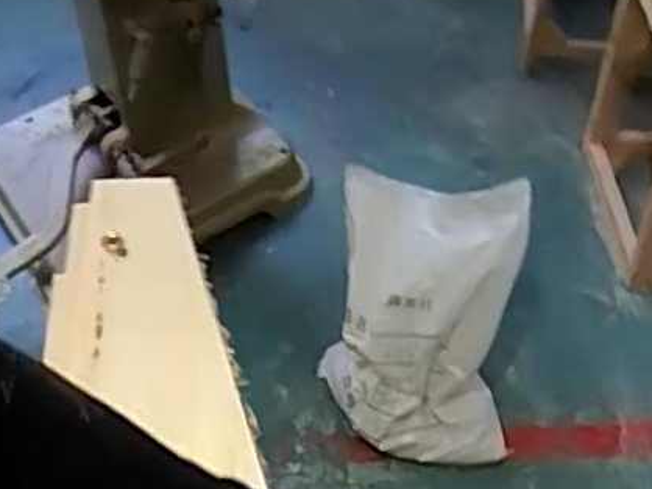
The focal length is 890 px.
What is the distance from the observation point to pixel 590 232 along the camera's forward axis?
1672 mm

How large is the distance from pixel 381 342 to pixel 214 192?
0.441 m

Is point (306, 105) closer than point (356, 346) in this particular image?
No

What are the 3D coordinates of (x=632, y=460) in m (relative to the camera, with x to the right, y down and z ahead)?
(0.478, 0.334, 1.433)

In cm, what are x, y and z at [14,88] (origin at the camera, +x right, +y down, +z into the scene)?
(-67.4, -33.8, 188.4)

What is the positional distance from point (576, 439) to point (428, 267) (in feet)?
1.198

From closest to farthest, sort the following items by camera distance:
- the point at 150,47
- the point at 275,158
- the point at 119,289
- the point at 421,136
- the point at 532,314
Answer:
the point at 119,289, the point at 150,47, the point at 532,314, the point at 275,158, the point at 421,136

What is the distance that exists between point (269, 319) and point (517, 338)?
0.428m

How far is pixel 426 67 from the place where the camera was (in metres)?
1.946

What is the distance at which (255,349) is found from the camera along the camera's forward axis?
1.558 meters

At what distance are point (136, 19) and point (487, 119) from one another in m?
0.845

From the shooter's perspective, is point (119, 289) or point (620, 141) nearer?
point (119, 289)

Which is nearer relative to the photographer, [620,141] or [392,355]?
[392,355]

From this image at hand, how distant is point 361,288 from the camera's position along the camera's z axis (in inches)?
56.34

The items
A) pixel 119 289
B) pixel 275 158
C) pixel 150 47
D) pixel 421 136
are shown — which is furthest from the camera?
pixel 421 136

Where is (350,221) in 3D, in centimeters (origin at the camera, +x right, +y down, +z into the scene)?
(3.9, -4.0, 146.5)

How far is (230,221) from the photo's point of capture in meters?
1.688

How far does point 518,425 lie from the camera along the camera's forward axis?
4.826 feet

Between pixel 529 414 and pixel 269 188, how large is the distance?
0.612 meters

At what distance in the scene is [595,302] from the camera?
1.561 meters

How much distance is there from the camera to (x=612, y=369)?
4.949 ft

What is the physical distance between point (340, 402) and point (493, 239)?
358mm

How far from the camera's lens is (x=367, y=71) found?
1895 mm
